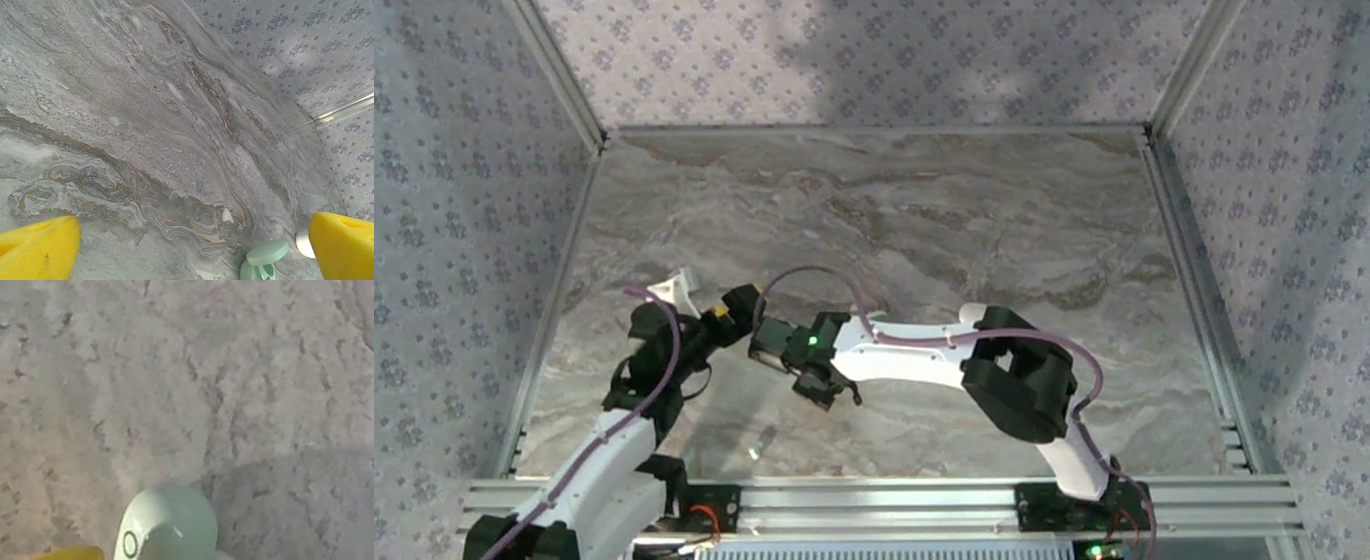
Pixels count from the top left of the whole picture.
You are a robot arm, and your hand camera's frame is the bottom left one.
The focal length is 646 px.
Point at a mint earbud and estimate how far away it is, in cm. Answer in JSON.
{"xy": [167, 550], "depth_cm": 10.0}
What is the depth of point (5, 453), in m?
0.100
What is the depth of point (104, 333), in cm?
10.0
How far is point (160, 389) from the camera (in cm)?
10.5
